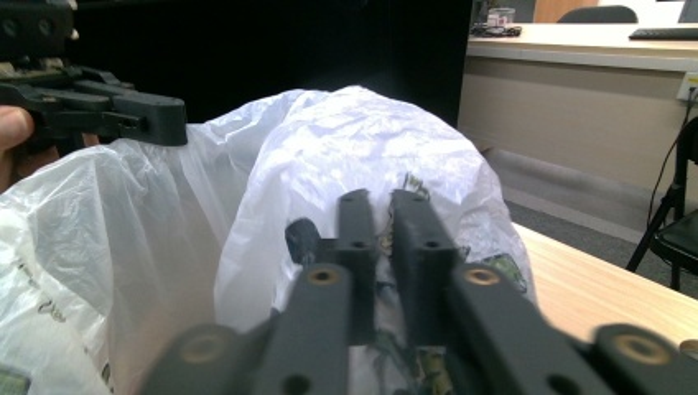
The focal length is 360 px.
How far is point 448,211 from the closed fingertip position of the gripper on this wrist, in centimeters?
2.3

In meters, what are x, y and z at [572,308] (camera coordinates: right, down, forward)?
(0.273, 0.136, 0.434)

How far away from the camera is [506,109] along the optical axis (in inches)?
65.57

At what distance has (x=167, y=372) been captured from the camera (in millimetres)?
49

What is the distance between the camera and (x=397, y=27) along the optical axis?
53.92 inches

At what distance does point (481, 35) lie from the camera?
1772 millimetres

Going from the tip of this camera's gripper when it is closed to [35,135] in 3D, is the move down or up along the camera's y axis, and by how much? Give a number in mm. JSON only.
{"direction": "up", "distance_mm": 40}

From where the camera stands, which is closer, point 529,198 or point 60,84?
point 60,84

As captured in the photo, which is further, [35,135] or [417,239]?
[35,135]

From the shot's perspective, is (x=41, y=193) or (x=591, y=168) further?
(x=591, y=168)

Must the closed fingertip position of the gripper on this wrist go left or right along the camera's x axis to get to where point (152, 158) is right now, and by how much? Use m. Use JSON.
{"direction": "left", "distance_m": 0.123}

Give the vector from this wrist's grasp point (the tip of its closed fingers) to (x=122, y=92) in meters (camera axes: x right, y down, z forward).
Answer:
(-0.141, -0.068, 0.096)

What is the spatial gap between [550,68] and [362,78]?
2.512ft

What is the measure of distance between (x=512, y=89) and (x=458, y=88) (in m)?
0.301

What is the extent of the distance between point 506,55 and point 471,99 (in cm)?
27.2

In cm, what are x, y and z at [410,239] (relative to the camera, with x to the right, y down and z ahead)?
(1.4, 1.0, 8.1)

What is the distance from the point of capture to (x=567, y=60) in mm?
1380

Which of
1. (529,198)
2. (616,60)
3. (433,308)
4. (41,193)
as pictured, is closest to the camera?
(433,308)

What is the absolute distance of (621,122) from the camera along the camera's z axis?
1.322 metres

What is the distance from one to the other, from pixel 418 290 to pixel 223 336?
4.1cm

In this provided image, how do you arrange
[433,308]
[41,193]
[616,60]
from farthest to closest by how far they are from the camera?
[616,60] > [41,193] > [433,308]

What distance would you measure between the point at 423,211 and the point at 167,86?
123.9cm

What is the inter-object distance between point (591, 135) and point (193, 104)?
59.30 inches

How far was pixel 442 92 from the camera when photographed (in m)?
1.503

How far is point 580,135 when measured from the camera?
145.4cm

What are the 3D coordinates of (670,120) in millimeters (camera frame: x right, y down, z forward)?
(1090, -257, 1202)

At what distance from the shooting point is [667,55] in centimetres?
113.8
